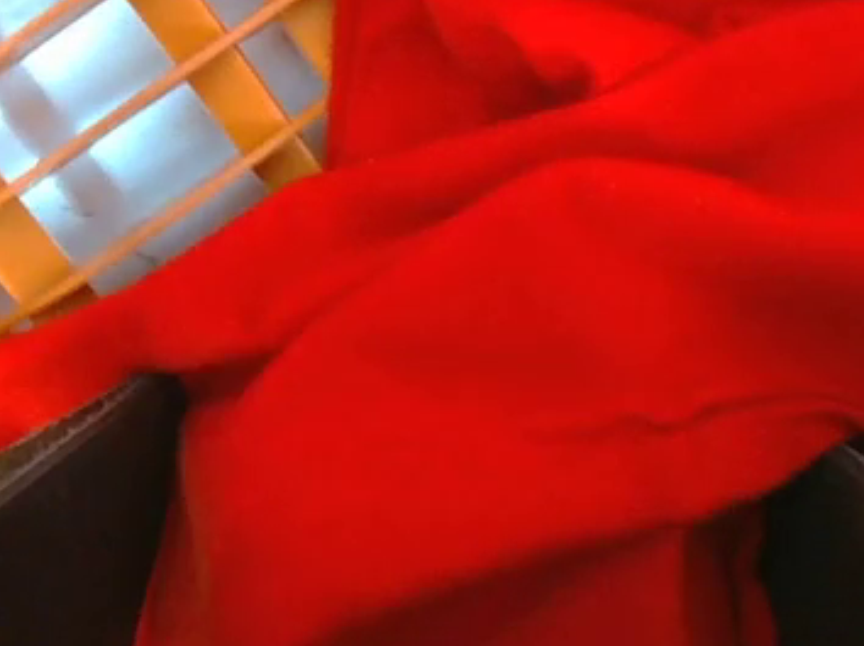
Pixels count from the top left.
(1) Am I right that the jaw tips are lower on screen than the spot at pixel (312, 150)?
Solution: yes
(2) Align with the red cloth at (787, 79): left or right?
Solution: right
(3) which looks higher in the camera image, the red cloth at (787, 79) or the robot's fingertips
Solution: the red cloth at (787, 79)
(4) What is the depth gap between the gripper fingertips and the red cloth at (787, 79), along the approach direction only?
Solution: ~0.5 cm
